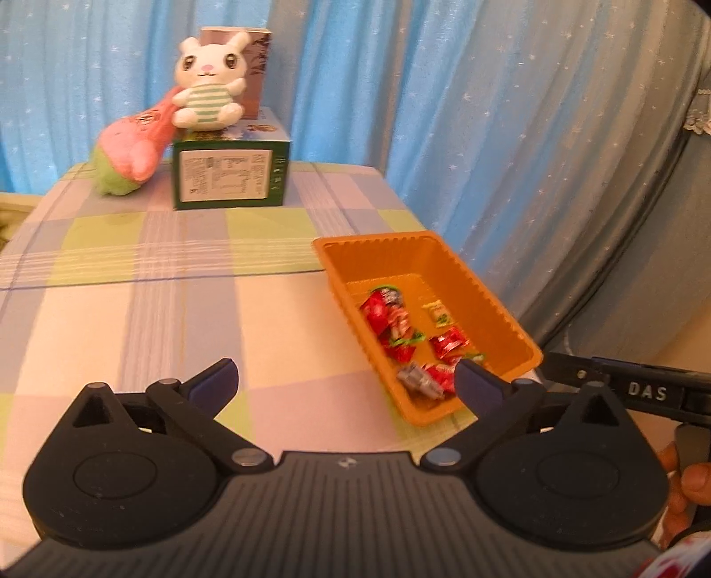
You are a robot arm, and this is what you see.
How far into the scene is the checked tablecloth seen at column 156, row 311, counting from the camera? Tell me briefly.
Roughly 36 cm from the viewpoint.
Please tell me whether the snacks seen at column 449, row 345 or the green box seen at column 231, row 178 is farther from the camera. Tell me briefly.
The farther one is the green box.
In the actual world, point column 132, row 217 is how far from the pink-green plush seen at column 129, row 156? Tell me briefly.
Estimated: 11 cm.
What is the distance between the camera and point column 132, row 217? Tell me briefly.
I'd say 47 cm.
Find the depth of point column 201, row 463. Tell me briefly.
Its depth is about 5 cm.
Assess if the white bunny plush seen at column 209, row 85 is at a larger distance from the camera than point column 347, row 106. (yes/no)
no
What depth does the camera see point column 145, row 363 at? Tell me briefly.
I'd estimate 31 cm.
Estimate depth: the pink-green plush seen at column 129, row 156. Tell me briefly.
The depth is 46 cm.
